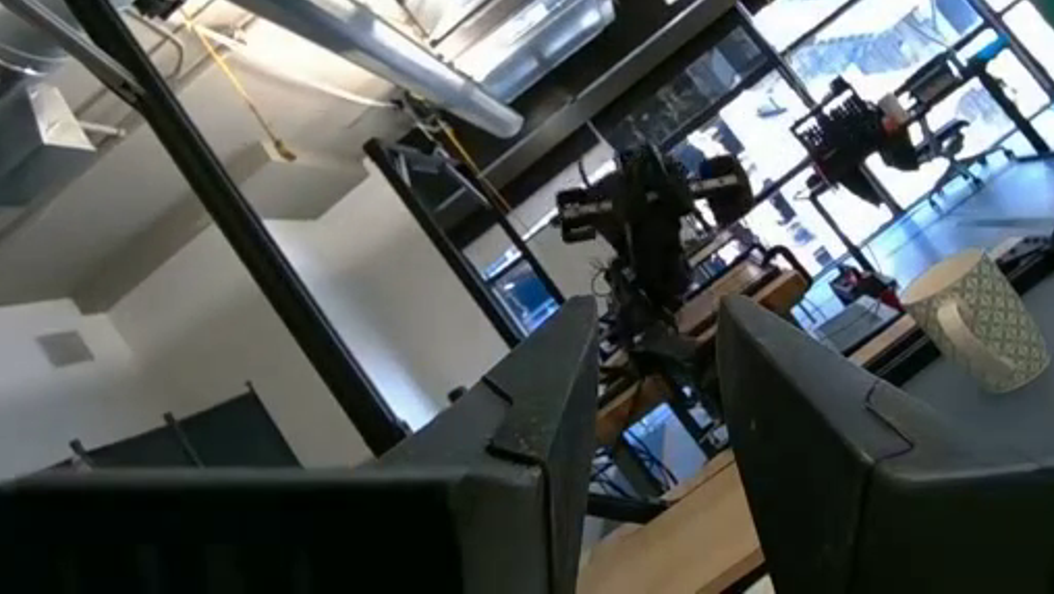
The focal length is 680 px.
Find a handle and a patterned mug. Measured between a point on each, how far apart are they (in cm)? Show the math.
Handle: at (982, 356), depth ≈ 57.1 cm
Patterned mug: at (959, 302), depth ≈ 57.3 cm
Gap across the image ≈ 5.0 cm
Depth gap = 57.3 - 57.1 = 0.2 cm
Total distance = √(gap across the image² + depth gap²) = √(5.0² + 0.2²) = 5.0 cm
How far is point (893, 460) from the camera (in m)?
0.060
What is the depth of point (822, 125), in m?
3.926
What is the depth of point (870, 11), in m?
4.219
